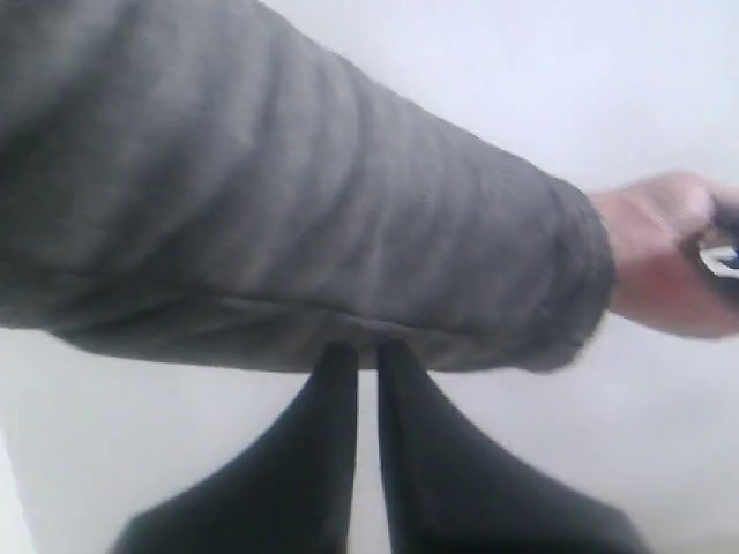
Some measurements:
the surface at column 60, row 499 depth value: 67.4 cm
the surface at column 506, row 100 depth: 67.0 cm
shallower of the surface at column 203, row 76 and the surface at column 515, row 418: the surface at column 203, row 76
direct distance the surface at column 547, row 25–the surface at column 203, row 76: 59.7 cm
camera range to the surface at column 547, row 25: 66.0 cm
